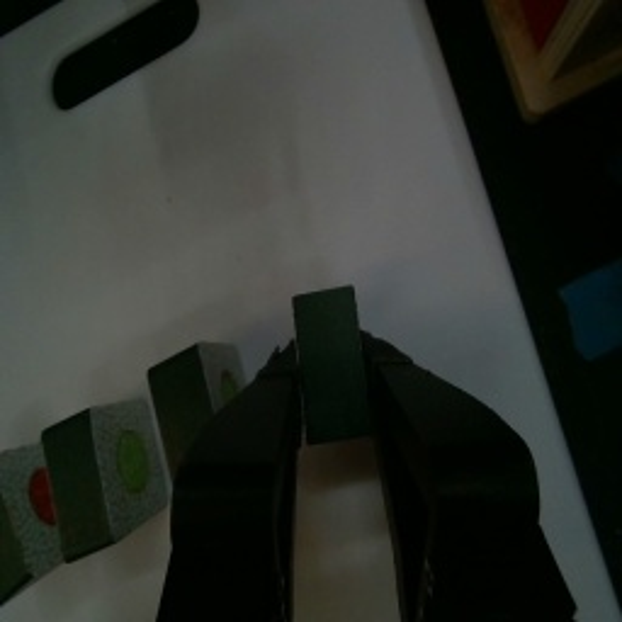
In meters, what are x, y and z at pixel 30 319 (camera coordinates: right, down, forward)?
(-0.134, 0.003, 0.180)

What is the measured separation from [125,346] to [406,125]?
144 millimetres

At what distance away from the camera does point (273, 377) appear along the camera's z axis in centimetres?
11.1

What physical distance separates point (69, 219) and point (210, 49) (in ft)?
0.30

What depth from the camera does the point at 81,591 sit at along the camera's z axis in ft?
0.54

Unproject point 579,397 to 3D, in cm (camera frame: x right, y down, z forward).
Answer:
(10.4, 2.5, 14.6)

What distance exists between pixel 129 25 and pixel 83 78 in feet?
0.10

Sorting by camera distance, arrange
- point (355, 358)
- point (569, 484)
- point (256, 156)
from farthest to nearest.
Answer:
point (256, 156) → point (569, 484) → point (355, 358)

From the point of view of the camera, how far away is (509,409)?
0.15 m

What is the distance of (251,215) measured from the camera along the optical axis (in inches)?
6.63

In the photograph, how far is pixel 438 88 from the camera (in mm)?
162

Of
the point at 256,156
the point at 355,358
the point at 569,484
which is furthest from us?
the point at 256,156

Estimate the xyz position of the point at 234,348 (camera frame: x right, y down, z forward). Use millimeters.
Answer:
(-32, 11, 160)

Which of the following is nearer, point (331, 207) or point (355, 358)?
point (355, 358)

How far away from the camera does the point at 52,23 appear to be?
0.20 meters

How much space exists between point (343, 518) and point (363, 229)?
89mm

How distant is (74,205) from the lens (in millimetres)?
183

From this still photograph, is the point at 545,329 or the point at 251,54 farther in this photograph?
the point at 251,54

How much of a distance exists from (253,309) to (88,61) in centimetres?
13.0

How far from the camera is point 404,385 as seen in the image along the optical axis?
0.10 m

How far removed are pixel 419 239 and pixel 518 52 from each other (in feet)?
0.23

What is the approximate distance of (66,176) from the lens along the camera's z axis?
0.18 metres

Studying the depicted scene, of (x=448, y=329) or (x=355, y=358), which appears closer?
(x=355, y=358)
